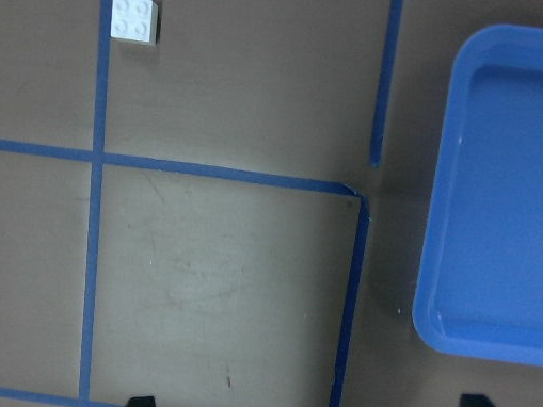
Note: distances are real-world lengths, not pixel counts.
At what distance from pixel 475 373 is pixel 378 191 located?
192 mm

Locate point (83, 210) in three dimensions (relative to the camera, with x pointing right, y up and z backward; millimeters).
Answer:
(-168, -6, -449)

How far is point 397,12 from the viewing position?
0.41 m

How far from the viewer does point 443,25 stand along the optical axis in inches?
16.04

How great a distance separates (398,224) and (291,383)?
7.00 inches

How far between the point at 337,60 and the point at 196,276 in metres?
0.23

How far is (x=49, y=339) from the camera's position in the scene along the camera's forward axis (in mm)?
470

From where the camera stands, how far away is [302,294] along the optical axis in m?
0.45

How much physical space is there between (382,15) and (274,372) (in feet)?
1.07

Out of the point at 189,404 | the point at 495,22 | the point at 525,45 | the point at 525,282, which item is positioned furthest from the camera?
the point at 189,404

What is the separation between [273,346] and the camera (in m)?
0.46

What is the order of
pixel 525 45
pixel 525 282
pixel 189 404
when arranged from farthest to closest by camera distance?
pixel 189 404 → pixel 525 282 → pixel 525 45

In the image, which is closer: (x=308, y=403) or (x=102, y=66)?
(x=102, y=66)

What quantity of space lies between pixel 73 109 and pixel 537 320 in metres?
0.45

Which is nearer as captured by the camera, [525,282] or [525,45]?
[525,45]

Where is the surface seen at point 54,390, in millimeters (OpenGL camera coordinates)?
(-210, -182, -479)

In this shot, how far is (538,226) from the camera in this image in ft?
1.44

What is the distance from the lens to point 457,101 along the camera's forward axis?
39.1 cm

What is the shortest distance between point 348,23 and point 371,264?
8.08 inches

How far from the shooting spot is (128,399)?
1.560ft

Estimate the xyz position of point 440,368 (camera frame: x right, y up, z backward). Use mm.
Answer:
(154, -151, -451)

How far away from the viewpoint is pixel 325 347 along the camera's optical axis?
0.46 meters
